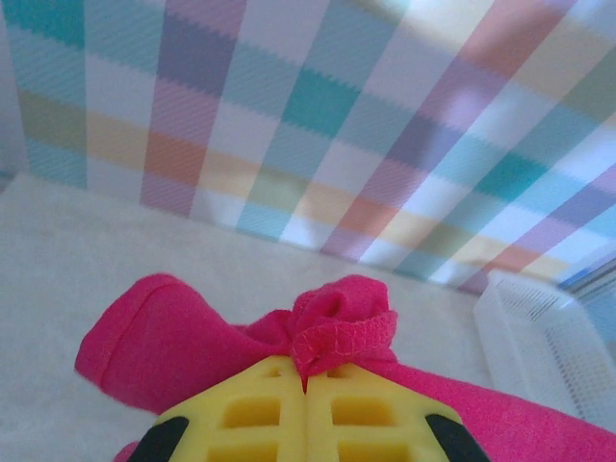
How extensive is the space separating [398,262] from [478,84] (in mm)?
395

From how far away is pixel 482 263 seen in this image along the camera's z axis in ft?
2.627

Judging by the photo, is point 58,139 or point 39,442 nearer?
point 39,442

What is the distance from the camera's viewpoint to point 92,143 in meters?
0.579

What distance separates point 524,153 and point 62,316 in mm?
719

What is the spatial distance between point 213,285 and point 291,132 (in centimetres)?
27.9

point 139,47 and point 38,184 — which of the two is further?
point 38,184

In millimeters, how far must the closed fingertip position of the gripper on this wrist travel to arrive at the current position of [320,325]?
21

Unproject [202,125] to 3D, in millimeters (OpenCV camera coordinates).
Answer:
(-147, -157, 555)

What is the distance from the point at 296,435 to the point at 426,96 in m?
0.537

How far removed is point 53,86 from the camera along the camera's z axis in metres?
0.509

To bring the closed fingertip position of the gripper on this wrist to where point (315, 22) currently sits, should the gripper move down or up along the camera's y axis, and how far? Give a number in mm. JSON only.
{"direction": "up", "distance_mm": 286}

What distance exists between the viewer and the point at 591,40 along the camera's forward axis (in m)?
0.462

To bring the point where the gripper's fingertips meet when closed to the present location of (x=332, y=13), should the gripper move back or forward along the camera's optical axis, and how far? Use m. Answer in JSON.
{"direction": "forward", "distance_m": 0.348}

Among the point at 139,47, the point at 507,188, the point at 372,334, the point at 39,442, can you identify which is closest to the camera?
the point at 372,334

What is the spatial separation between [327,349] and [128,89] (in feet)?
1.785

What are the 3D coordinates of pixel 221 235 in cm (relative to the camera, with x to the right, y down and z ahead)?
(-14.9, 0.6, 69.9)

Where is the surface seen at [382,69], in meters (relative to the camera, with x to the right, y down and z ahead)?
(0.104, -0.212, 0.491)

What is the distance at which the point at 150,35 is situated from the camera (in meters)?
0.459

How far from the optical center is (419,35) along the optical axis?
1.502 feet

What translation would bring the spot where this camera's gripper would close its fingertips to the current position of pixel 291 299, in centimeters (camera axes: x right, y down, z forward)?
(-2.1, 8.4, 57.7)

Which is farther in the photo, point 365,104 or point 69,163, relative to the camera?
point 69,163

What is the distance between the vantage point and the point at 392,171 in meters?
0.617

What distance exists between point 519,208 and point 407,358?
0.339m

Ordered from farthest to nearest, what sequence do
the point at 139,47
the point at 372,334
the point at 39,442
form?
the point at 139,47 > the point at 39,442 > the point at 372,334

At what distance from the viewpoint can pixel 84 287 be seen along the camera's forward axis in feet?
1.780

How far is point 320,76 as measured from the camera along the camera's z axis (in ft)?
1.634
